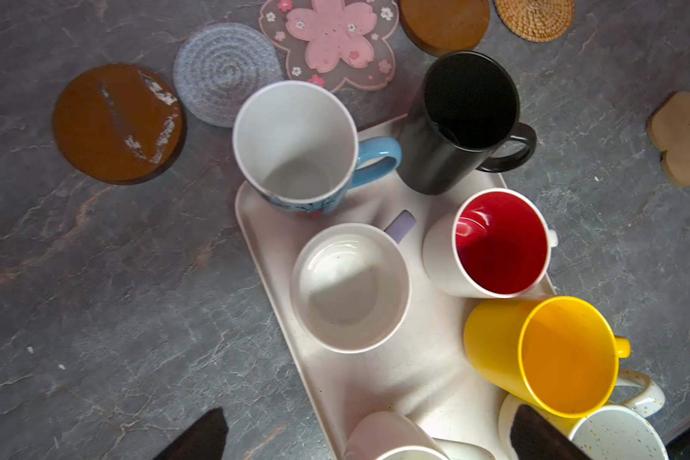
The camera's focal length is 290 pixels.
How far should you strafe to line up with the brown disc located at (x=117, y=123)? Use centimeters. left 23.6 cm
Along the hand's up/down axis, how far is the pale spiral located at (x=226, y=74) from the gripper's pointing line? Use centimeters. up 11.0 cm
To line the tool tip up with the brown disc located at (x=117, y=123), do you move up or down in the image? up
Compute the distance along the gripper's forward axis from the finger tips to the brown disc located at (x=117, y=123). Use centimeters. approx. 23.4 cm
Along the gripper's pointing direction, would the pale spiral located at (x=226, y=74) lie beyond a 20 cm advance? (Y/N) Y
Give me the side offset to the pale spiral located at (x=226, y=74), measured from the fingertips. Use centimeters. left 14.5 cm
